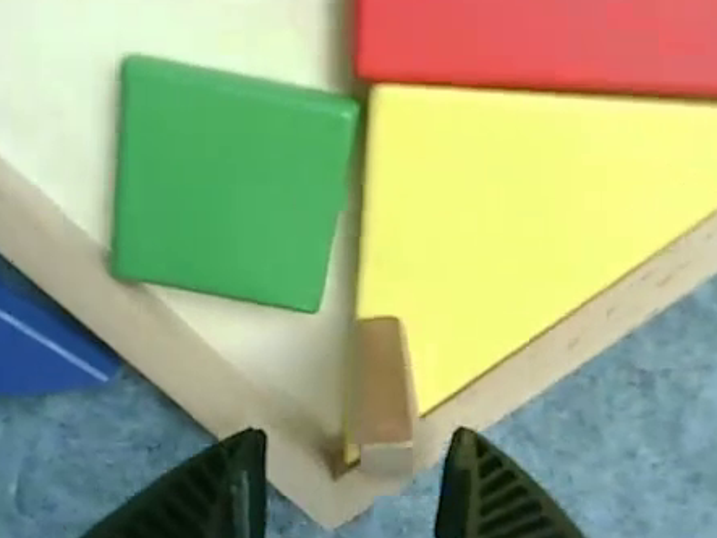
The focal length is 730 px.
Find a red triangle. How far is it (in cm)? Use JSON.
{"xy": [654, 10], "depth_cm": 10.0}
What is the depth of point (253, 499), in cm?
11.5
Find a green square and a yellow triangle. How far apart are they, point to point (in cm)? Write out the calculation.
Green square: pixel (233, 175), depth ≈ 11.1 cm
Yellow triangle: pixel (513, 204), depth ≈ 11.2 cm
Difference in the image plane ≈ 4.3 cm
Depth difference = 11.2 − 11.1 = 0.1 cm
Straight-line distance = √(difference in the image plane² + depth difference²) = √(4.3² + 0.1²) = 4.3 cm
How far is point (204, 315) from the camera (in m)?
0.130
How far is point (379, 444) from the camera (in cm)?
9.6
